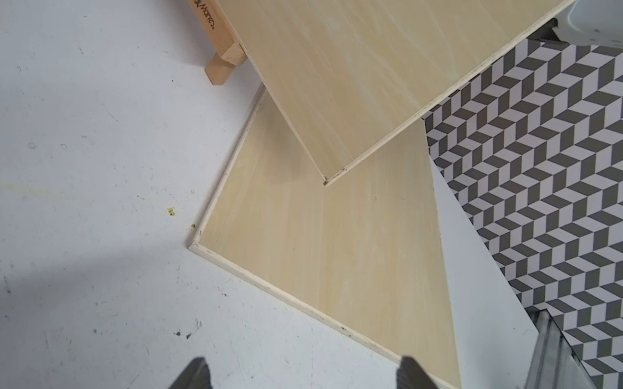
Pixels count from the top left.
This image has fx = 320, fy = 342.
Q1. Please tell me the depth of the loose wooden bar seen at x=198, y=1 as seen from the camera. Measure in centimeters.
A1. Roughly 26.8 centimeters.

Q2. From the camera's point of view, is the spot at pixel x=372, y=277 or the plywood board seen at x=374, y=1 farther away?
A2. The spot at pixel x=372, y=277.

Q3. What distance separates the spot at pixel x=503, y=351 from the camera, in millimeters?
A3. Roughly 479 millimeters.

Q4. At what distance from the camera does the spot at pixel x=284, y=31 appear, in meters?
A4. Roughly 0.246 meters.

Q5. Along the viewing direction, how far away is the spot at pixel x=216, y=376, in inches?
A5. Roughly 7.8 inches.

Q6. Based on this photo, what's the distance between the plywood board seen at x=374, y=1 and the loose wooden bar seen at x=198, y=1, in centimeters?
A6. Roughly 15.5 centimeters.

